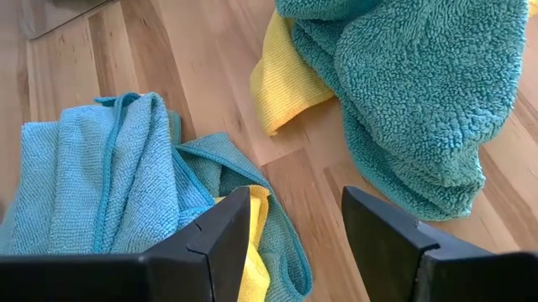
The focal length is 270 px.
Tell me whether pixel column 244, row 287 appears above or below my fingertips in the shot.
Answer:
below
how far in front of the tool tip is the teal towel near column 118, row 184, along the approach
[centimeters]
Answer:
approx. 5.5 cm
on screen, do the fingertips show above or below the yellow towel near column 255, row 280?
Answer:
above
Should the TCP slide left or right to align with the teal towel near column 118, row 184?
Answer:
left
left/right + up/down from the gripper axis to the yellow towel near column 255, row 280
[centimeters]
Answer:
left by 2.2 cm, then down by 7.0 cm
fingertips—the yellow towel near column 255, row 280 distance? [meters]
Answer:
approx. 0.077 m
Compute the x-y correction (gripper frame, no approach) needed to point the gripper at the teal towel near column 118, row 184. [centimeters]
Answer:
left by 10.8 cm, then down by 2.4 cm
